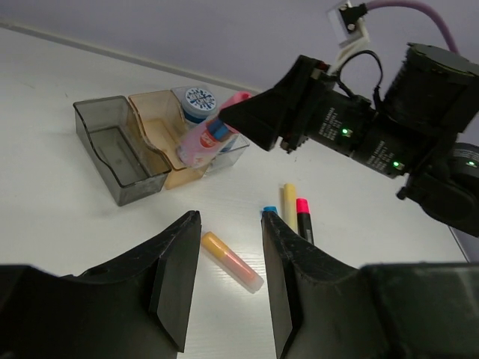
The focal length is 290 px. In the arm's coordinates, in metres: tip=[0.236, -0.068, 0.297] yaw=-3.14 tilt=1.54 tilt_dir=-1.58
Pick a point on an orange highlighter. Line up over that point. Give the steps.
Orange highlighter: at (213, 244)
Going straight down, the gripper lands at: (146, 325)
Gap right in the image ≈ 0.076 m
Gap up in the image ≈ 0.116 m
Image right, in the arm's axes = (cos(yaw), sin(yaw)) = (cos(-3.14), sin(-3.14)) = (-1.000, -0.002)
Image up, in the arm's axes = (-sin(yaw), cos(yaw)) = (0.002, -1.000)
Move = gap right * image right + gap up * image up = 0.076 * (-1.000, -0.002) + 0.116 * (0.002, -1.000) = (-0.076, -0.116) m
Target = tip + move = (0.236, -0.068) + (-0.076, -0.116) = (0.160, -0.184) m
Length of the move = sqrt((-0.076)^2 + (-0.116)^2) = 0.139 m
Lined up already (within 0.02 m)? 0.139 >= 0.02, so no
